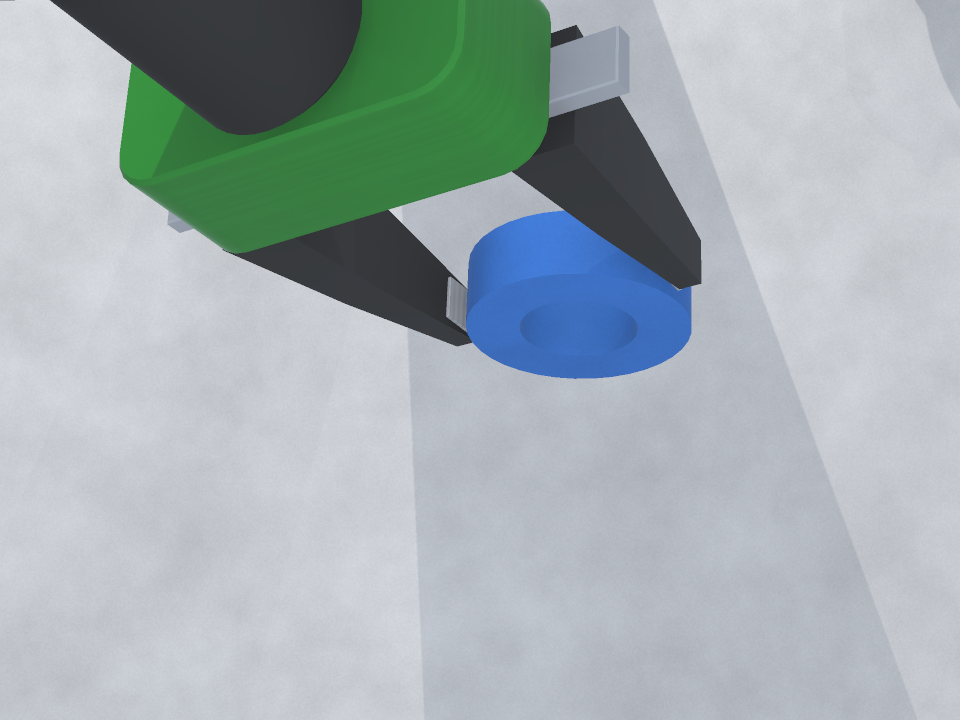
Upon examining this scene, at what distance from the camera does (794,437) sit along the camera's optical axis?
91.8cm

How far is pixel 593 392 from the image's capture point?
0.920 metres

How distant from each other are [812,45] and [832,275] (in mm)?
102

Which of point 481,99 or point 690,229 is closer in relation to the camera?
point 481,99

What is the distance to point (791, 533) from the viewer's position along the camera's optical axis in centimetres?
91.3

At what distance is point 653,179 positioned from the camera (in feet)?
1.755

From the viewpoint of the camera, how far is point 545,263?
0.555 m

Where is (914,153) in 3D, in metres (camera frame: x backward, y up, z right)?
(-0.933, 0.090, 0.189)

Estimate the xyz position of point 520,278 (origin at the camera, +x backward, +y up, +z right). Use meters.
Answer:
(-0.557, 0.021, 0.011)

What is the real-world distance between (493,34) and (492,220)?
462 millimetres

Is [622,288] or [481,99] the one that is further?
[622,288]

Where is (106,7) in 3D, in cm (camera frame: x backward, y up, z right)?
(-43.2, 7.1, -7.5)

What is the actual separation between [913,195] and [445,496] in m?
0.241

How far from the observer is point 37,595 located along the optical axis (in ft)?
2.988

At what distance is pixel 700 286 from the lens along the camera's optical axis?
0.926 meters

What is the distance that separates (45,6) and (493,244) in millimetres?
439

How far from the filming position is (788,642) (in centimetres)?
90.7

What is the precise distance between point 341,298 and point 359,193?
2.93 inches

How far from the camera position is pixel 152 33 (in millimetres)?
440

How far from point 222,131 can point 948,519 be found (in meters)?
0.515
